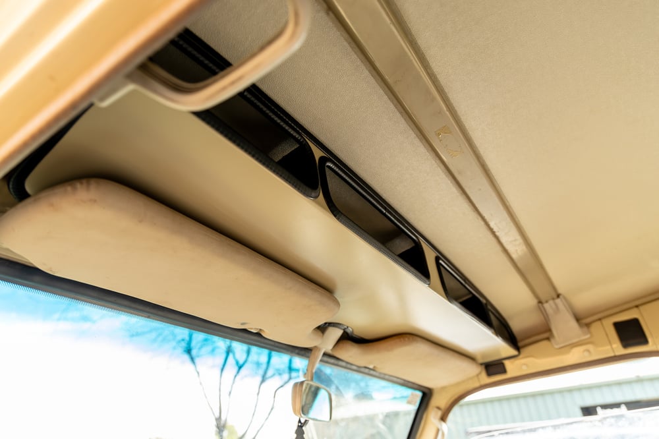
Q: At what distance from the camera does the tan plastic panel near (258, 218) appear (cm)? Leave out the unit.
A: 78.6
